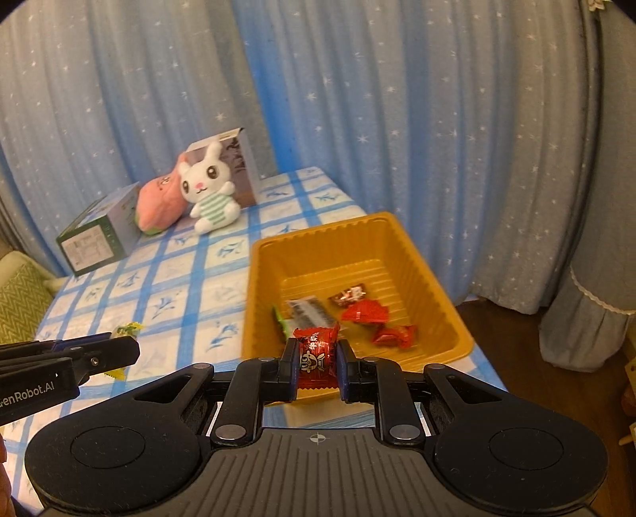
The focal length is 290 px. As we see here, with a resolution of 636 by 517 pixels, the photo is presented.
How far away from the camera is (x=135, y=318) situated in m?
0.458

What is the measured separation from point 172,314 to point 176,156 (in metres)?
0.658

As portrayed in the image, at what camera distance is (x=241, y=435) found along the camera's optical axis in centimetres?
5.5

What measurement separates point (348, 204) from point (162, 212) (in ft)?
1.485

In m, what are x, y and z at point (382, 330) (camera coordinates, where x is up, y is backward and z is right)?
(-0.062, -0.329, 0.075)

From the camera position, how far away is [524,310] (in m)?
1.132

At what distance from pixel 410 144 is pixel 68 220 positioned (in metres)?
1.433

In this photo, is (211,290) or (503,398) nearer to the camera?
(503,398)

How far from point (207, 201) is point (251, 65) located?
447mm

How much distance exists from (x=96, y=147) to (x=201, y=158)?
557 mm

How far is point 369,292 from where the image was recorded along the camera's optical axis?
407mm

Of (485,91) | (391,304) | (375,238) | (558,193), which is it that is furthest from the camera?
(558,193)

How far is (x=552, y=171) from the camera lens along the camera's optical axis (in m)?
0.762

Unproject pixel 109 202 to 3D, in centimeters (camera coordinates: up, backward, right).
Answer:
(20.3, -66.6, -57.3)

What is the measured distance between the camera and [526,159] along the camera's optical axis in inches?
31.28

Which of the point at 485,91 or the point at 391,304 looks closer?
the point at 391,304

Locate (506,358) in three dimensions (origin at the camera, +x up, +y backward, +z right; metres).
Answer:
(-0.348, -1.033, 0.795)

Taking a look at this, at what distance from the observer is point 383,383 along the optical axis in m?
0.080

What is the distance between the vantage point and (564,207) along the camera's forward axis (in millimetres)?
800

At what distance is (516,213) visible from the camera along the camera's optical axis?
0.943m

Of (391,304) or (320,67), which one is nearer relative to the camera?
(391,304)

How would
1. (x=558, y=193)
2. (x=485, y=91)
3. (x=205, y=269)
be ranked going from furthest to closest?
(x=558, y=193)
(x=485, y=91)
(x=205, y=269)

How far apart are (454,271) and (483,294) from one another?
0.256 metres
